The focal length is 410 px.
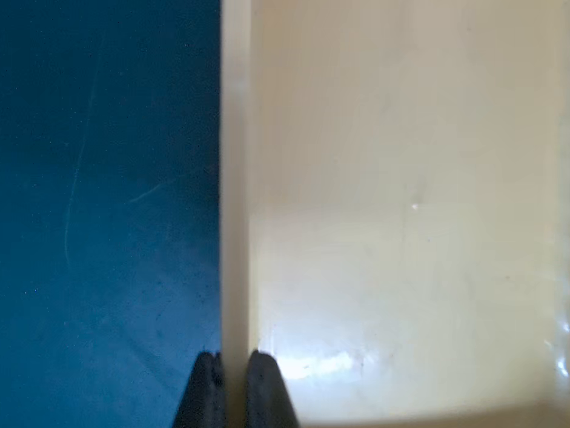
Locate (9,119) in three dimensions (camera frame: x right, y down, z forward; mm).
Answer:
(-116, -37, 155)

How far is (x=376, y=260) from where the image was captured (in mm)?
175

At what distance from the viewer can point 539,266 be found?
0.608 ft

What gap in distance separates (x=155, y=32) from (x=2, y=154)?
8.1 cm

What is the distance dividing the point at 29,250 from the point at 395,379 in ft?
0.530

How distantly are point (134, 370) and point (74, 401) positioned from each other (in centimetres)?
2.9

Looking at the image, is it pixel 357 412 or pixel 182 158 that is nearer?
pixel 182 158

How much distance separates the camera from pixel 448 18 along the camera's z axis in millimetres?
163

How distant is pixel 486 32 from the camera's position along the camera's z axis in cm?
16.6

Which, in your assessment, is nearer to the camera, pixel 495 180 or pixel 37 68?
pixel 37 68

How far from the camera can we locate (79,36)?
0.500 feet

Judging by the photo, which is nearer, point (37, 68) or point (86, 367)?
point (37, 68)

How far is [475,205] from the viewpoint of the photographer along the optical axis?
17.7cm

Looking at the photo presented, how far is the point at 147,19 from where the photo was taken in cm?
15.4

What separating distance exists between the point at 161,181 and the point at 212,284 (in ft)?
0.151

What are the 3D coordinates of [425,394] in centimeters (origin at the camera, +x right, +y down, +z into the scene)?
(5.6, 6.8, 18.9)

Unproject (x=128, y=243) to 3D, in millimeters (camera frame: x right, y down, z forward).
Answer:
(-67, 11, 169)

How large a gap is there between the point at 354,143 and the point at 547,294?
100mm

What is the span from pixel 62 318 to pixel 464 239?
0.171m

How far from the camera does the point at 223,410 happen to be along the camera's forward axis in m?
0.079

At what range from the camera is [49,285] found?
168 millimetres
